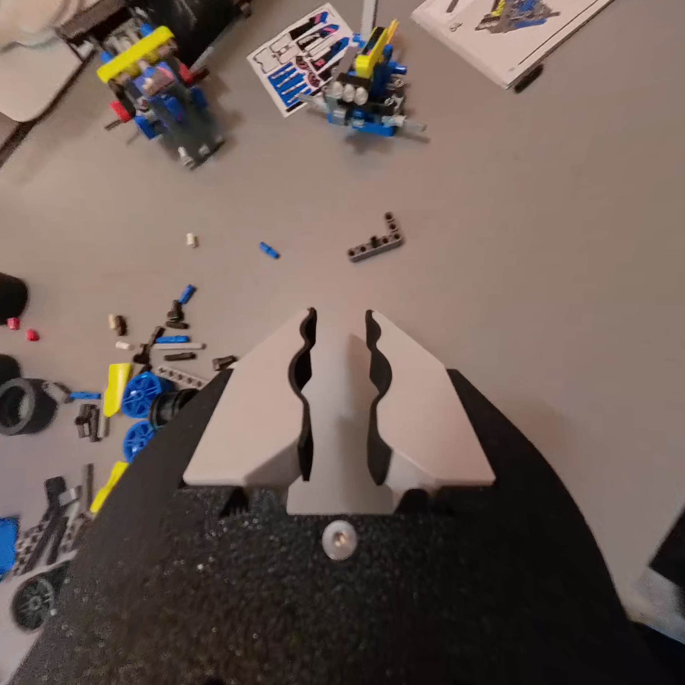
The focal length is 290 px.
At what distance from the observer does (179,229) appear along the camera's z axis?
23.5 cm

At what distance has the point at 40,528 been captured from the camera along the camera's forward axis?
7.86 inches

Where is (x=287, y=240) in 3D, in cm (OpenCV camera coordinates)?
(-4.2, -7.7, 21.7)

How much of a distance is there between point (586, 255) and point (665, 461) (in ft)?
0.40

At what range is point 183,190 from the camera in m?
0.24

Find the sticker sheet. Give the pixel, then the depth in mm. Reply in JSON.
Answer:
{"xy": [296, 55], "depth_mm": 244}

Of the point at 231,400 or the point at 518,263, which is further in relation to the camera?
the point at 518,263

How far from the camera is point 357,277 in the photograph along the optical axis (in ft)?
0.66

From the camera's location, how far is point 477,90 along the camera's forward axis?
8.30 inches

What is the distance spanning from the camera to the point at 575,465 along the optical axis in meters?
0.16

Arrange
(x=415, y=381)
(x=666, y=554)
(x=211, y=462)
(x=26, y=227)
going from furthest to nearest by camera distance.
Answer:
(x=26, y=227), (x=666, y=554), (x=415, y=381), (x=211, y=462)

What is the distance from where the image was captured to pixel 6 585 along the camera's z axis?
0.20 metres

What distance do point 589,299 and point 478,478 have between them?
0.17 meters

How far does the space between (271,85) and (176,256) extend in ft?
0.54

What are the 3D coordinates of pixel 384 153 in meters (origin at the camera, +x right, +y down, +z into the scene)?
(0.032, -0.142, 0.215)

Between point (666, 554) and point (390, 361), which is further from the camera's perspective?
point (666, 554)

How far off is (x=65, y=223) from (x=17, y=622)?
29.4 cm

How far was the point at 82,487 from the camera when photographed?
0.671ft

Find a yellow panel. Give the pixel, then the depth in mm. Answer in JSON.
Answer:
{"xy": [115, 389], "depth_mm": 210}
